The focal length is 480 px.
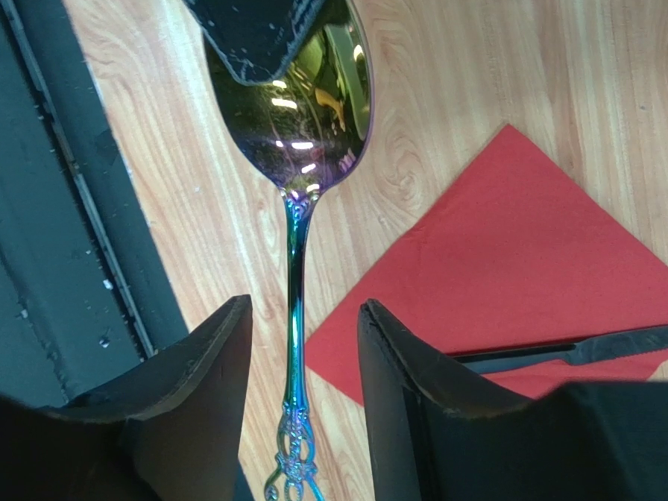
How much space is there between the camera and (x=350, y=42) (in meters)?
0.11

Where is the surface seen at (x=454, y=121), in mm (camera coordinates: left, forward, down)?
(-72, 293, -77)

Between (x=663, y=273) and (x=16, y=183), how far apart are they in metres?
0.42

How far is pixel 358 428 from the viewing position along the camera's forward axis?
351 millimetres

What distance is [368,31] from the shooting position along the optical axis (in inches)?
10.92

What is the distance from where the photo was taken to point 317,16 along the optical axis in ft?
0.34

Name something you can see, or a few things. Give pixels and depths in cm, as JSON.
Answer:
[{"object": "knife", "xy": [616, 344], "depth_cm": 33.5}, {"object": "spoon", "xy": [314, 130], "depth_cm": 11.9}, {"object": "napkin", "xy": [527, 242], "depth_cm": 31.3}]

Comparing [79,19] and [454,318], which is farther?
[454,318]

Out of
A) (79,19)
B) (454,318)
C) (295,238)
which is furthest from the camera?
(454,318)

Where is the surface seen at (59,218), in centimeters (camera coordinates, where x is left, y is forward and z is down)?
(17.7, 29.7, -2.1)

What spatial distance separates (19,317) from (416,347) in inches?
12.27

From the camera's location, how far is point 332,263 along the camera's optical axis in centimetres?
31.5

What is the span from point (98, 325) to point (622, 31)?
0.37m

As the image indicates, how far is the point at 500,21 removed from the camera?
27.8 centimetres

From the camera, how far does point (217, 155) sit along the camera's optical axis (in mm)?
293

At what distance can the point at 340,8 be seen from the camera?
0.337 ft

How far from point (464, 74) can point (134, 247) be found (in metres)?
0.23

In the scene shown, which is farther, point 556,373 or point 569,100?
point 556,373
